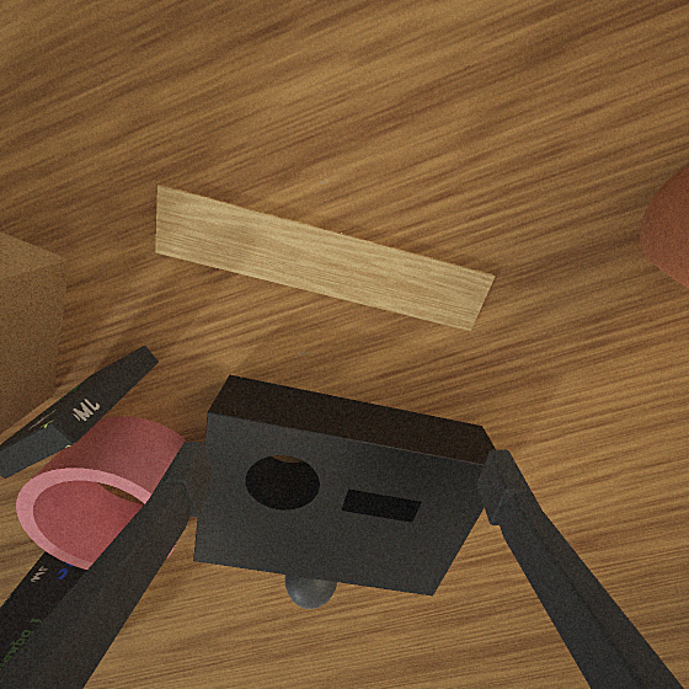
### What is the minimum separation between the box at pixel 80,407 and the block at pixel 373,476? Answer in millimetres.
44mm

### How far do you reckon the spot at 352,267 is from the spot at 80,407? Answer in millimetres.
149mm

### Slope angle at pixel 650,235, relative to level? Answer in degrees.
75 deg

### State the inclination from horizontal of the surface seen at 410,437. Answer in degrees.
90 deg

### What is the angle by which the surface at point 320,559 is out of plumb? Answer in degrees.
90 deg

